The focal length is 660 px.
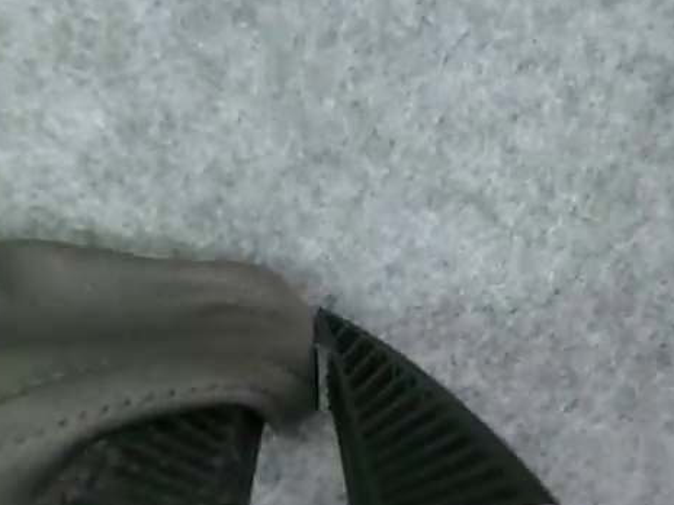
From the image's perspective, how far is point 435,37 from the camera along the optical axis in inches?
4.54

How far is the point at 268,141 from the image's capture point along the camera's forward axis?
11.5cm

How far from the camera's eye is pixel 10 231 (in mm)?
113

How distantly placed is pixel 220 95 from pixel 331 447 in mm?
66

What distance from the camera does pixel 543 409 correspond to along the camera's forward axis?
124mm

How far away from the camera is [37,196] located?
0.371 ft

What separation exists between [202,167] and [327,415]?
0.050 m

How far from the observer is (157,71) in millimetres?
112

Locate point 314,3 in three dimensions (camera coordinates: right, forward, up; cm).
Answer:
(-0.4, 11.3, 4.3)

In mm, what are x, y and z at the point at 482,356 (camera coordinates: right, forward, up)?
(27, 122, -19)

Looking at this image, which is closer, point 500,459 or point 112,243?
point 500,459

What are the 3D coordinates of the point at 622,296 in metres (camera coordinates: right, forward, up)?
(0.053, 0.123, -0.008)

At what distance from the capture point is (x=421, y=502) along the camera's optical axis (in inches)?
3.32

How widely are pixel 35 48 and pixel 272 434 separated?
78 millimetres

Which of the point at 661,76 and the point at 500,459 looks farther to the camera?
the point at 661,76

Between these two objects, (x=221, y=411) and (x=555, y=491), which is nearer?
(x=221, y=411)

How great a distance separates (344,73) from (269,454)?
0.229ft

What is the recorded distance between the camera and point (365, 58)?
11.5 cm

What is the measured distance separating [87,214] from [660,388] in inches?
4.33

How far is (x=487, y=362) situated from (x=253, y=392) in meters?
0.044

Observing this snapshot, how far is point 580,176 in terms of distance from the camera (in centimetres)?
12.0
